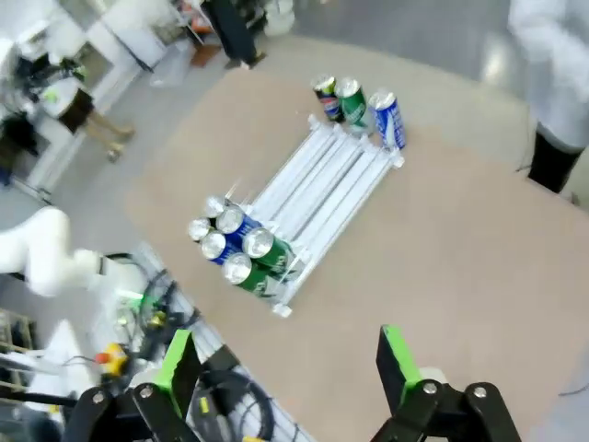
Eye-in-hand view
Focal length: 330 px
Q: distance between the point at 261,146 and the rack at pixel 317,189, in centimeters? 21.8 cm
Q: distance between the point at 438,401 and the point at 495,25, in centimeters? 264.7 cm
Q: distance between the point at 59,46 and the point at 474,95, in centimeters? 419.1 cm
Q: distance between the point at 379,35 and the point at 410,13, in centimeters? 37.7 cm
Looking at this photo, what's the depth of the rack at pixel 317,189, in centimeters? Depth: 68.0 cm.
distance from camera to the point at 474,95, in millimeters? Its depth is about 1620 mm.
